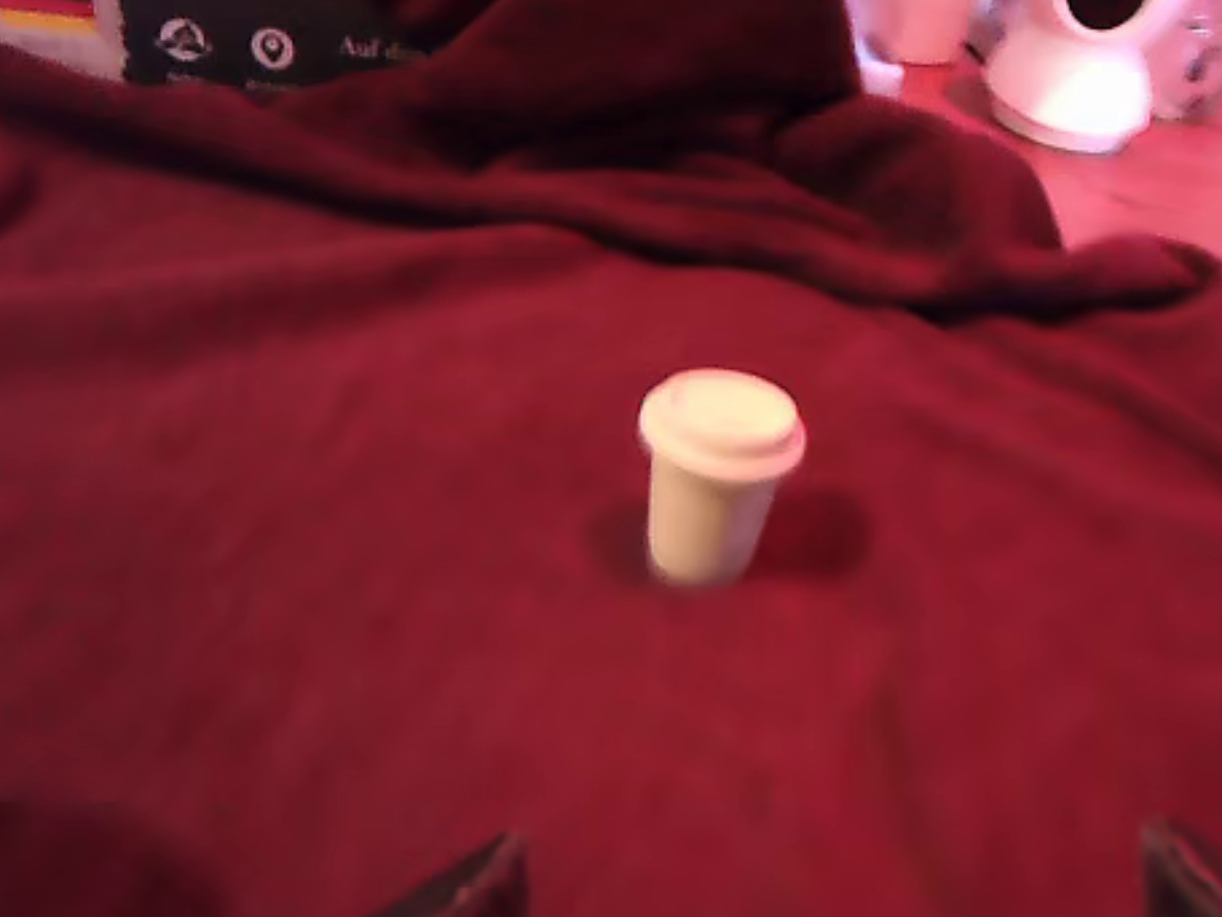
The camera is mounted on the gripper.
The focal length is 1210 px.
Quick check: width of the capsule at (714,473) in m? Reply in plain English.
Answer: Close to 0.029 m.
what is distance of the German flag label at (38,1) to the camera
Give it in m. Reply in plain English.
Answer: About 0.362 m.
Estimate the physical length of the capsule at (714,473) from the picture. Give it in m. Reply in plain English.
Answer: My estimate is 0.047 m.
